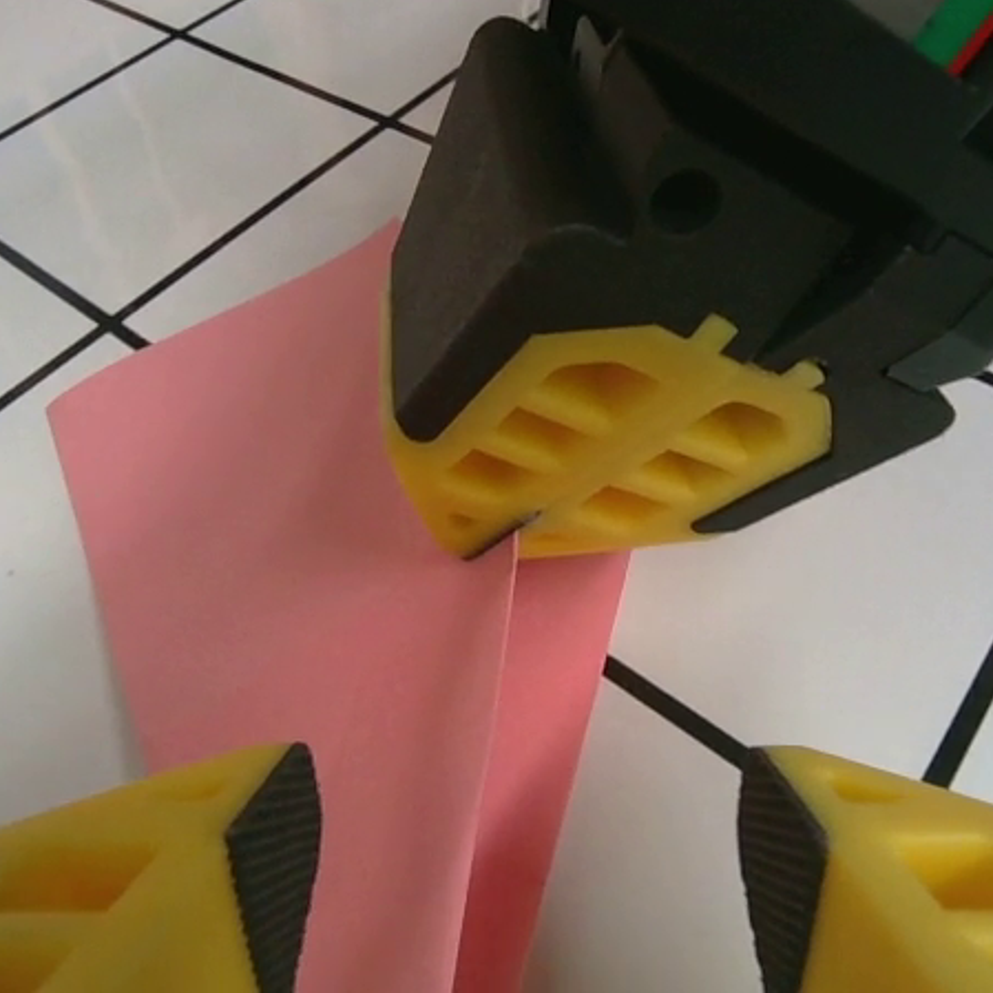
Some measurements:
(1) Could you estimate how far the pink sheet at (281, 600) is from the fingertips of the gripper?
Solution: Roughly 8.4 cm.
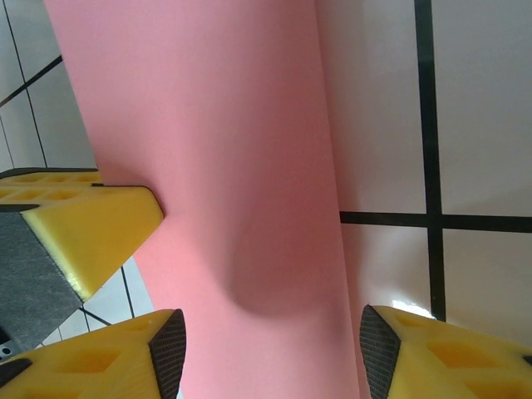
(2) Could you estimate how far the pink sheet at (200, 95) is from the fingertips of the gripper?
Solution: Roughly 7.4 cm.
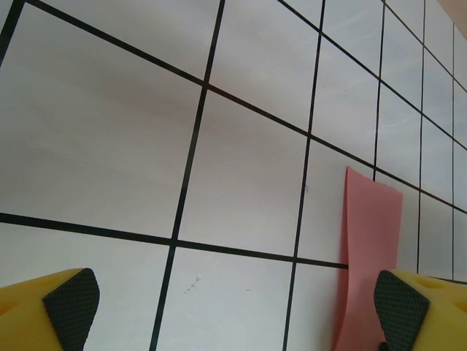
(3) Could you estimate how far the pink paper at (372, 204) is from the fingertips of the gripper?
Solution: Roughly 23.4 cm.
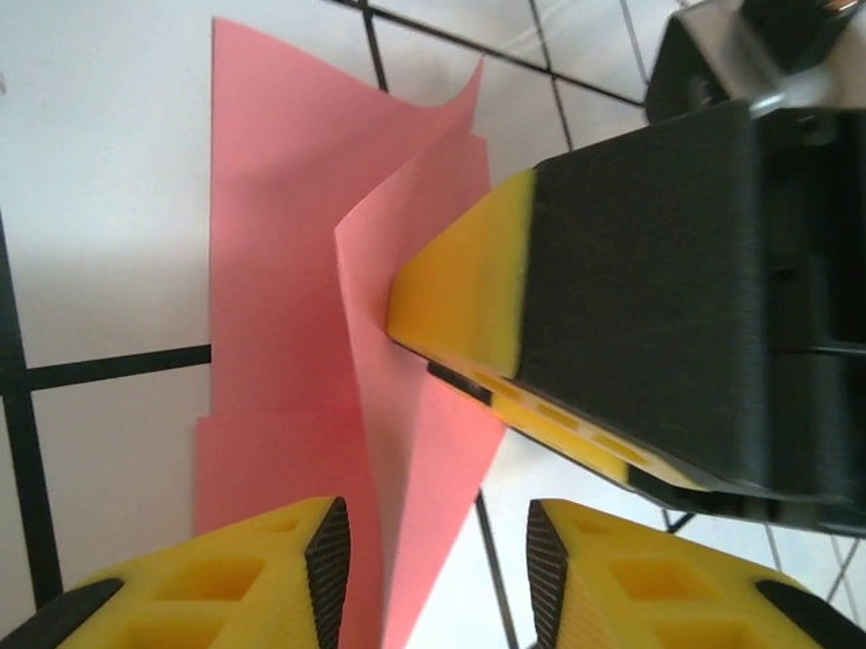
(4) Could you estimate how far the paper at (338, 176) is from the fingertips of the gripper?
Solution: Roughly 9.5 cm.
